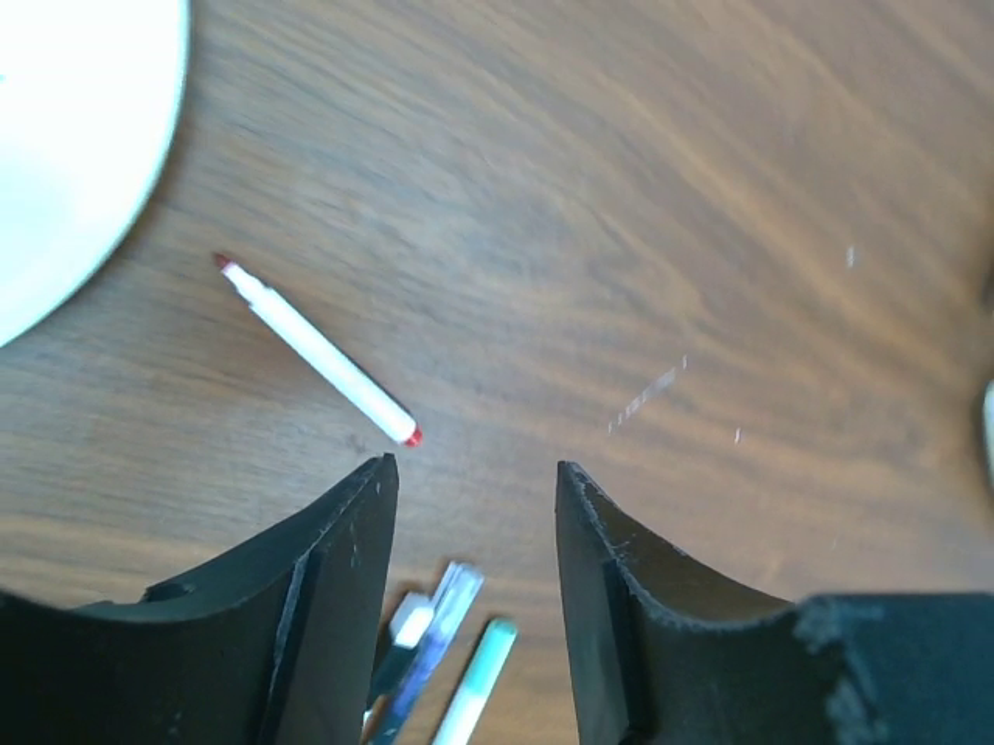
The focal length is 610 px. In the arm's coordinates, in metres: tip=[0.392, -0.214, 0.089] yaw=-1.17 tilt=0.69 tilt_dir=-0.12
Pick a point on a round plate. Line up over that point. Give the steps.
Round plate: at (62, 140)
Spot straight below the gripper: (401, 397)
Offset right in the picture ≈ -0.086 m
Offset up in the picture ≈ 0.080 m
Picture right, in the arm's axes = (cos(yaw), sin(yaw)) = (cos(-1.17), sin(-1.17)) = (0.390, -0.921)
Picture up, in the arm's axes = (-sin(yaw), cos(yaw)) = (0.921, 0.390)
Move = offset right × picture right + offset up × picture up = -0.086 × (0.390, -0.921) + 0.080 × (0.921, 0.390) = (0.040, 0.110) m
Goal = tip + move = (0.392, -0.214) + (0.040, 0.110) = (0.432, -0.104) m
Length of the move = √(0.040² + 0.110²) = 0.117 m
Lined up already (within 0.02 m)? 0.117 ≥ 0.02, so no
